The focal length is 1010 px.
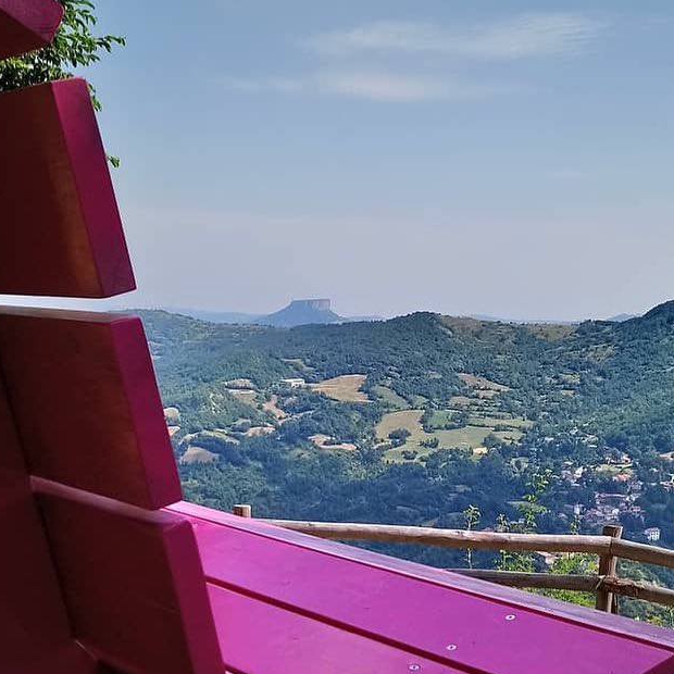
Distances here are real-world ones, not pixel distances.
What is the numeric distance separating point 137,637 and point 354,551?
120 centimetres

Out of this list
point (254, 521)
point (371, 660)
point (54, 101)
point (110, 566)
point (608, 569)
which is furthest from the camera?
point (608, 569)

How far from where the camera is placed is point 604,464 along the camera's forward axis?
55393 millimetres

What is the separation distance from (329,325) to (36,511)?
67.8 m

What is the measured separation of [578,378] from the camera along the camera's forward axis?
6419 centimetres

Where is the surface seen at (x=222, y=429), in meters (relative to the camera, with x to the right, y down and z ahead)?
(-6.53, 5.32, 57.23)

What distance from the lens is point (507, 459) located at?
57.9m

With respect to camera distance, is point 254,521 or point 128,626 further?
point 254,521

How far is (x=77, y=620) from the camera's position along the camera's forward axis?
1.11 m

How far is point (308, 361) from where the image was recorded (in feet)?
212

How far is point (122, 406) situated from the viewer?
0.89 metres

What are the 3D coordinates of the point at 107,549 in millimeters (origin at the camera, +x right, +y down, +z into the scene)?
(-233, 215, 1013)

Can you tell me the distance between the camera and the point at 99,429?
0.93 meters

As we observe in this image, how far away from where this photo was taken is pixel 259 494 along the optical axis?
2081 inches

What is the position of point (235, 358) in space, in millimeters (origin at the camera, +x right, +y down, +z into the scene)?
(-6431, 1369, 63769)

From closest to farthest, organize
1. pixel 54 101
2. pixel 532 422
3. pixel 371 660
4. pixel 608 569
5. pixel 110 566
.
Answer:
pixel 54 101
pixel 110 566
pixel 371 660
pixel 608 569
pixel 532 422

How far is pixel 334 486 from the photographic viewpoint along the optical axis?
181 ft

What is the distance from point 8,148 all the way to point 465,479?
55.4 m

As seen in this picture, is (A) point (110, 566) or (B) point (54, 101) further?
(A) point (110, 566)

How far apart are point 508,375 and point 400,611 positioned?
67155 millimetres

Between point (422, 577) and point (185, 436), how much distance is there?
5342cm

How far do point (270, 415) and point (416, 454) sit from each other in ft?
29.7

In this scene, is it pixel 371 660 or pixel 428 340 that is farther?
pixel 428 340
